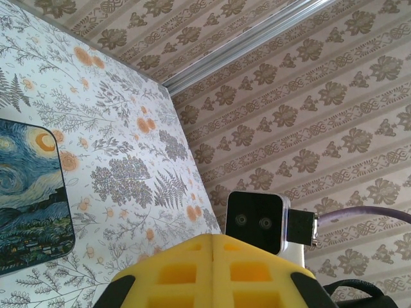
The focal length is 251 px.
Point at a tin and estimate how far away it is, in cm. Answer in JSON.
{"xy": [28, 193], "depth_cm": 21.2}
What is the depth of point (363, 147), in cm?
63.8
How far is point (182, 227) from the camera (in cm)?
54.5
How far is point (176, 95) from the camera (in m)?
0.855
